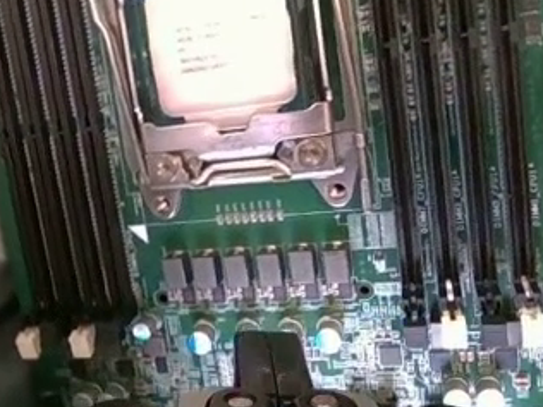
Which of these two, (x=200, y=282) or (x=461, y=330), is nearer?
(x=461, y=330)

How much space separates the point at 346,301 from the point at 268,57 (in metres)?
0.078

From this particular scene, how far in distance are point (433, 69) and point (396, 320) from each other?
0.250 ft

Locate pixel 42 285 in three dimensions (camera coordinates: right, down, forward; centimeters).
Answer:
(-7.9, 2.8, 22.9)

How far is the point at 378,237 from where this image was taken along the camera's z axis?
206 mm

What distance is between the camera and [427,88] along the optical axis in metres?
0.189

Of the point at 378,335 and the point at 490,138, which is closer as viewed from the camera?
the point at 490,138

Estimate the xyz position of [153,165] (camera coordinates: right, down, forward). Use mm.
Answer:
(-37, -12, 208)

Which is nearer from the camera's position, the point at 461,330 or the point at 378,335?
the point at 461,330

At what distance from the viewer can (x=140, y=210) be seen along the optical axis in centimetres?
22.0

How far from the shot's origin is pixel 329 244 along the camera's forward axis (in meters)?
0.209

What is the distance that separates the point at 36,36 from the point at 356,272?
0.125m

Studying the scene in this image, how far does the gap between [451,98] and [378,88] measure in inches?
0.78

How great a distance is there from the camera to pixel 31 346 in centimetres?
22.0

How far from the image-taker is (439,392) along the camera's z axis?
0.215 metres

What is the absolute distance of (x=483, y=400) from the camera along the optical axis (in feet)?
0.675

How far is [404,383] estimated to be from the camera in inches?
8.51

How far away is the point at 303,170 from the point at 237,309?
52 mm

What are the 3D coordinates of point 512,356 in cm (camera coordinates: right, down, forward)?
(7.0, 4.5, 20.7)

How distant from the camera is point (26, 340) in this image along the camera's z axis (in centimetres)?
22.0

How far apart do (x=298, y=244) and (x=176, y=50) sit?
0.070 metres
